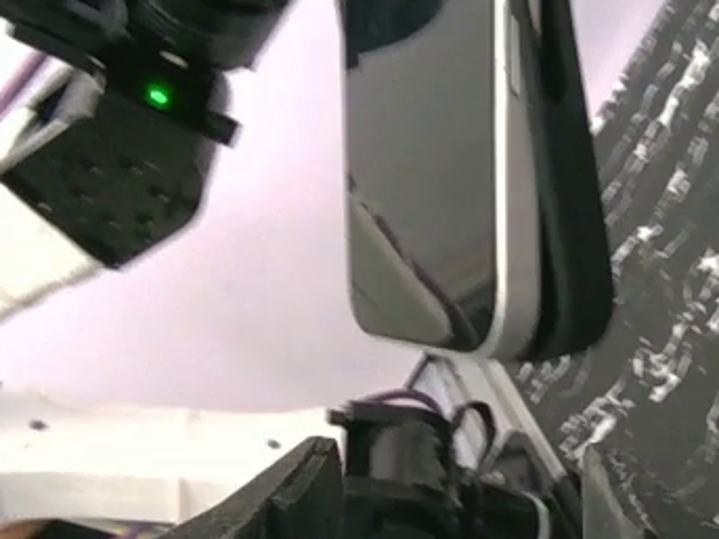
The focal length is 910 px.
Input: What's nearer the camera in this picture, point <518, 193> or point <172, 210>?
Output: point <518, 193>
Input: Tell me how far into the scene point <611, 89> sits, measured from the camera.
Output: about 72.6 cm
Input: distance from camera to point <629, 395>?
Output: about 53.4 cm
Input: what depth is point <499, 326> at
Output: about 14.7 cm
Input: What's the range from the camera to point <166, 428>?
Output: about 49.8 cm
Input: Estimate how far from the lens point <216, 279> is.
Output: about 77.1 cm
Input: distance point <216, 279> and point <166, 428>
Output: about 28.3 cm
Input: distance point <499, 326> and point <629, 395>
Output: about 41.7 cm
